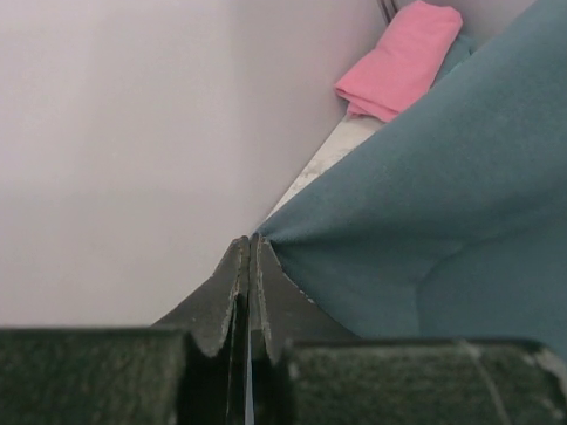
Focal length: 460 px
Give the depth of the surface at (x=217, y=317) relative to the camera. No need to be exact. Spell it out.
eight centimetres
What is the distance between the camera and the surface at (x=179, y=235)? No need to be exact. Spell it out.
eighty-five centimetres
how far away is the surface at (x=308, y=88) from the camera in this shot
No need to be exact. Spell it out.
ninety-seven centimetres
